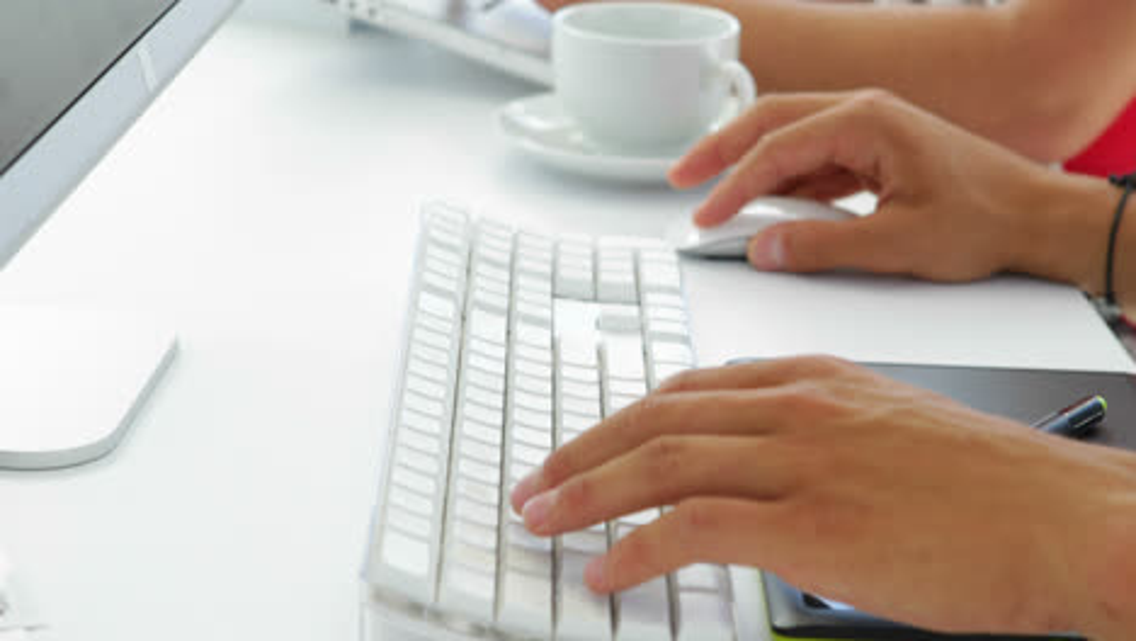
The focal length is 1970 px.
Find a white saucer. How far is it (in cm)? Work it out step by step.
Position in the image: (574, 144)
Edge pixels: (498, 112), (666, 180)
Size in the image = sqrt((666 - 498)^2 + (180 - 112)^2) = 181 px
Physical size: about 11.7 cm
Distance = focal length * physical size / size in the image = 1970 * 11.7 / 181 = 127.3 cm
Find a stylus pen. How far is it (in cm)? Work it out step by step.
Position in the image: (1076, 418)
Edge pixels: (1037, 428), (1108, 406)
Size in the image = sqrt((1108 - 1037)^2 + (428 - 406)^2) = 74 px
Physical size: about 3.5 cm
Distance = focal length * physical size / size in the image = 1970 * 3.5 / 74 = 93.2 cm
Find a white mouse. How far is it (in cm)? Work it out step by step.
Position in the image: (748, 227)
Edge pixels: (671, 244), (855, 214)
Size in the image = sqrt((855 - 671)^2 + (244 - 214)^2) = 186 px
Physical size: about 10.8 cm
Distance = focal length * physical size / size in the image = 1970 * 10.8 / 186 = 114.4 cm
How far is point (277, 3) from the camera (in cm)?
153.9
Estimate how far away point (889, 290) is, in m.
1.109
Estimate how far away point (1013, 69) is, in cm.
132.7
